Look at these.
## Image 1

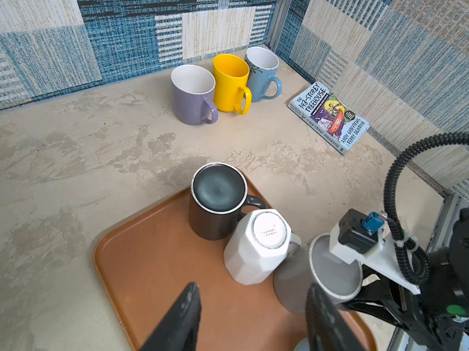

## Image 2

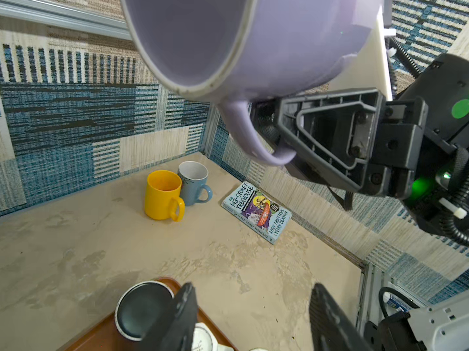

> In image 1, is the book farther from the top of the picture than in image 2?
no
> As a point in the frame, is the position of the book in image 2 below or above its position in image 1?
below
